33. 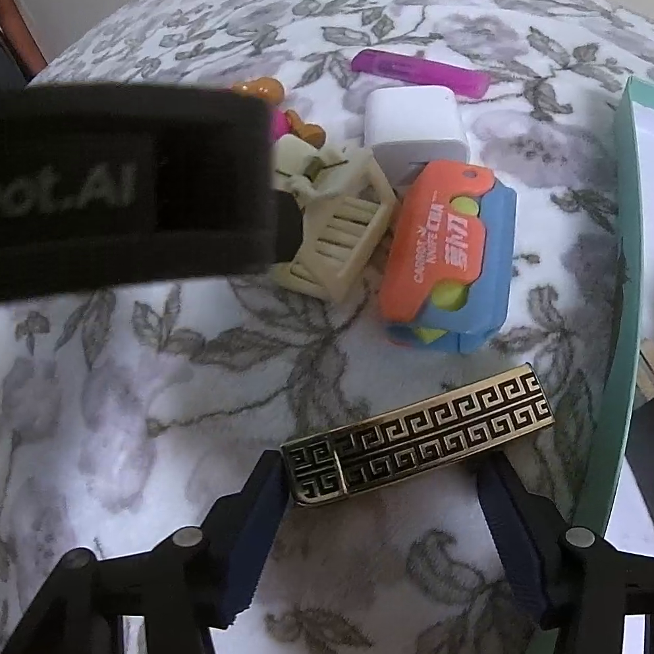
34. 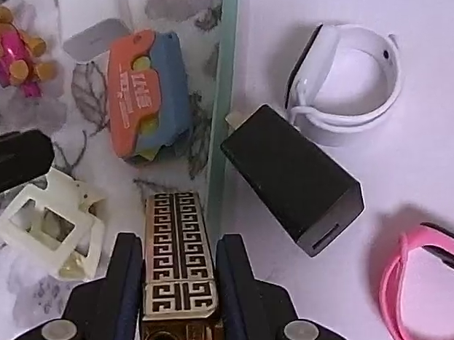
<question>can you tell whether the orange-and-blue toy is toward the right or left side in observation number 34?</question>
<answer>left</answer>
